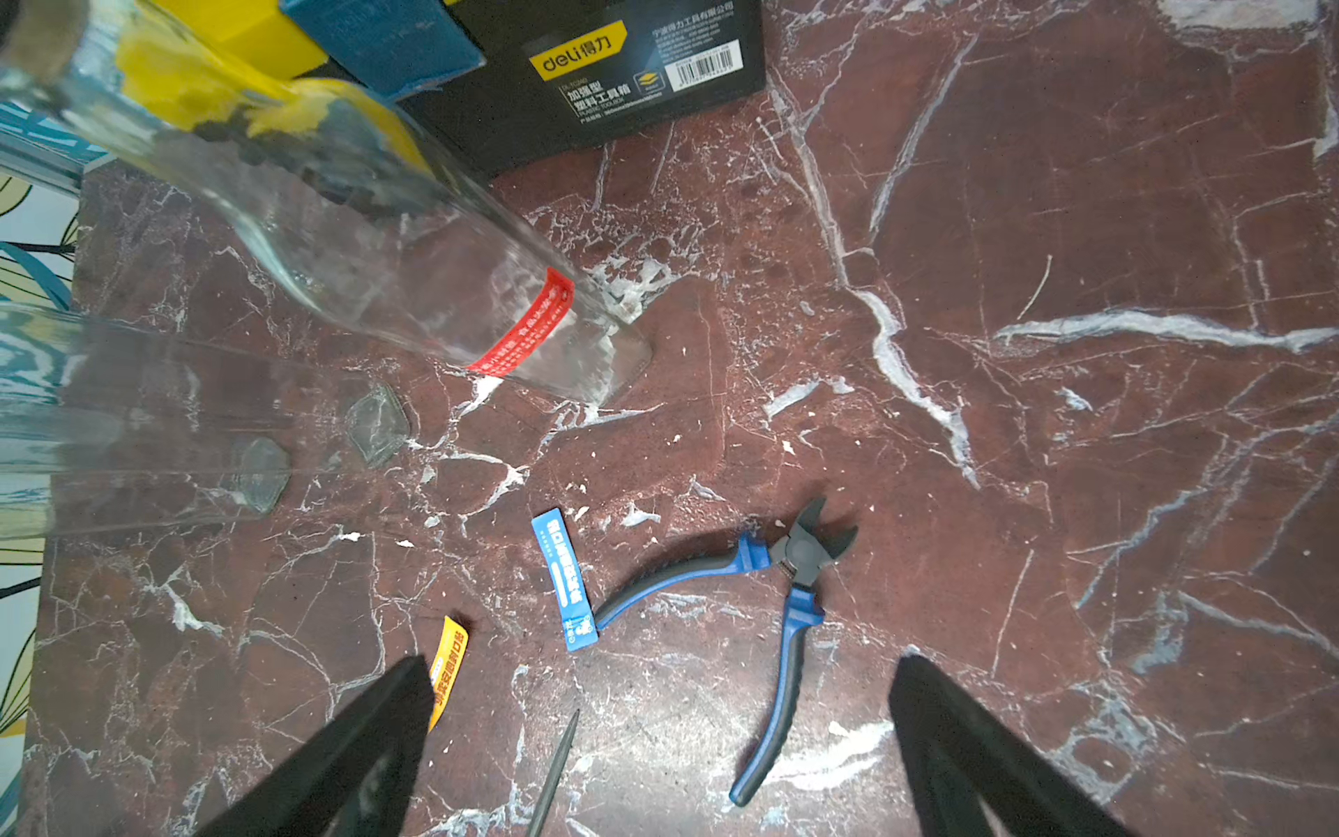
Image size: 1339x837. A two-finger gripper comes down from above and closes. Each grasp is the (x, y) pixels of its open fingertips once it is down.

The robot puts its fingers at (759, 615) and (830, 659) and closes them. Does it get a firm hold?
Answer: Yes

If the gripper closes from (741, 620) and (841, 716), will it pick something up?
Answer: Yes

